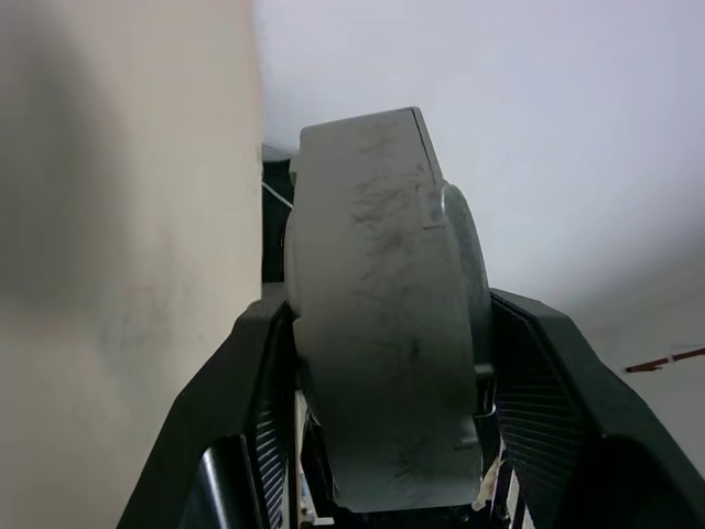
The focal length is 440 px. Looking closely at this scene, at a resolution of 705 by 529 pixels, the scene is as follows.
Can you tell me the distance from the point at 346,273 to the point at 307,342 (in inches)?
0.56

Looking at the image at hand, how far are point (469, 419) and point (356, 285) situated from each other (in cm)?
3.1

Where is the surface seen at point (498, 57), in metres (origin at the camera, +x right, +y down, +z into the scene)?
(0.284, -0.406, 0.819)

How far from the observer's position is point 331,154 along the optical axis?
0.330 ft

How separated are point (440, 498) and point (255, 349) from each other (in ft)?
0.17

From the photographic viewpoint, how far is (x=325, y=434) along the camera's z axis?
8.0 cm

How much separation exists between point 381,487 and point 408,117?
8.4cm

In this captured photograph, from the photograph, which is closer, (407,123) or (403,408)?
(403,408)

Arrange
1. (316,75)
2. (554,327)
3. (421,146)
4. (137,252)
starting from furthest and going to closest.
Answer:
(316,75), (137,252), (421,146), (554,327)

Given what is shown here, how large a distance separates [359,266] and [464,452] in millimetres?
40

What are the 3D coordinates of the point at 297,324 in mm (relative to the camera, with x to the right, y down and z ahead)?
(-10, 10, 78)

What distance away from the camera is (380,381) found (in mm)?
77

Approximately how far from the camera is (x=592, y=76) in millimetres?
846

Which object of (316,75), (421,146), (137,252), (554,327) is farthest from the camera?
(316,75)

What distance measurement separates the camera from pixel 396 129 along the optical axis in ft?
0.34

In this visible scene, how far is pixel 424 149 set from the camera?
9.4 cm

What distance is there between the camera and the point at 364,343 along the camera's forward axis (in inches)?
3.00

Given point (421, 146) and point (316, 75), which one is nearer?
point (421, 146)

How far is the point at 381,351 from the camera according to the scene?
76 mm

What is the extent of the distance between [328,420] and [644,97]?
3.538 feet

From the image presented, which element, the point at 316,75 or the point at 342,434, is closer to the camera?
the point at 342,434

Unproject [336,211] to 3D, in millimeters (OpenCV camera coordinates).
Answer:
(-3, -11, 86)

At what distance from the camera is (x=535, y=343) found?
70 mm
